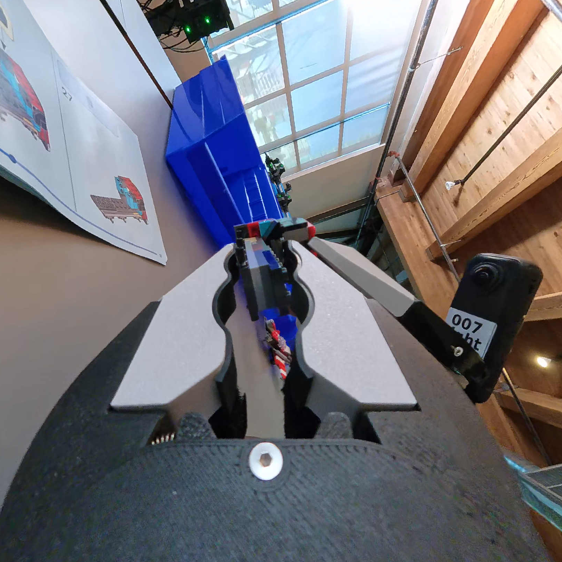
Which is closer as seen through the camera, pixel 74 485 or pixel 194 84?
pixel 74 485

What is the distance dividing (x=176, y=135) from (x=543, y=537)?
620.3cm

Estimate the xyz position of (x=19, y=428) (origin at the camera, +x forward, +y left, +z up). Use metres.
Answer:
(0.091, 0.089, -0.050)

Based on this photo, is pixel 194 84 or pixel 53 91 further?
pixel 194 84

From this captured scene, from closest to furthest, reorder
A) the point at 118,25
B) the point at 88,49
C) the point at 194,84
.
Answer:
1. the point at 88,49
2. the point at 118,25
3. the point at 194,84

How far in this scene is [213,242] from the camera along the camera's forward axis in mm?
398

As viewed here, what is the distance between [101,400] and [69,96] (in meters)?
0.202

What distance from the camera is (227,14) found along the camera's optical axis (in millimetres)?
1057

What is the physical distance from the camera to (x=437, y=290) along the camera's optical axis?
195.18 inches

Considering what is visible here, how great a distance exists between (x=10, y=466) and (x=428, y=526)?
0.388 ft

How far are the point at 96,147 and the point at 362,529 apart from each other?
23.4 centimetres

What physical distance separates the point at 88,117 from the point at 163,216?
0.307 feet

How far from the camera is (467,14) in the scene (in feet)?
8.764

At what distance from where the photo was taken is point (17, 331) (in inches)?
3.90

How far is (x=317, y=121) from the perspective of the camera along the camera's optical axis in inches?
146.90

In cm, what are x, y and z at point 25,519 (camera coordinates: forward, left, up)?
(4.5, 4.3, -4.0)

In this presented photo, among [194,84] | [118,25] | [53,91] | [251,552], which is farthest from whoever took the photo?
[194,84]

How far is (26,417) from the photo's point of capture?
0.308 ft

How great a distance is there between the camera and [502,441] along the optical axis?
440.4 cm

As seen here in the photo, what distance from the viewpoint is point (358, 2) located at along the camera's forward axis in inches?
98.57

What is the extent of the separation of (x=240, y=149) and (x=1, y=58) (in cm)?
50.2

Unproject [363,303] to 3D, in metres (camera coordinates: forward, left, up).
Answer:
(0.094, -0.027, -0.007)

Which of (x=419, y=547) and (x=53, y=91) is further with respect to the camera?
(x=53, y=91)
